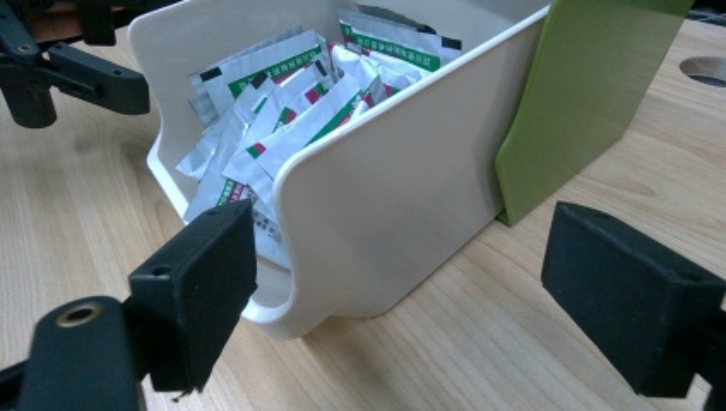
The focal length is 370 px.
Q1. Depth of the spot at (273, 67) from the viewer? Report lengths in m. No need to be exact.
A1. 0.20m

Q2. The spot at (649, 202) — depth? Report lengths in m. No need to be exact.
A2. 0.21m

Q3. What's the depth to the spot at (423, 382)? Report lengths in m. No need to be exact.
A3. 0.16m

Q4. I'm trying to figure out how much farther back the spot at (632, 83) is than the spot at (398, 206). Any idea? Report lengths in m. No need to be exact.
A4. 0.07m

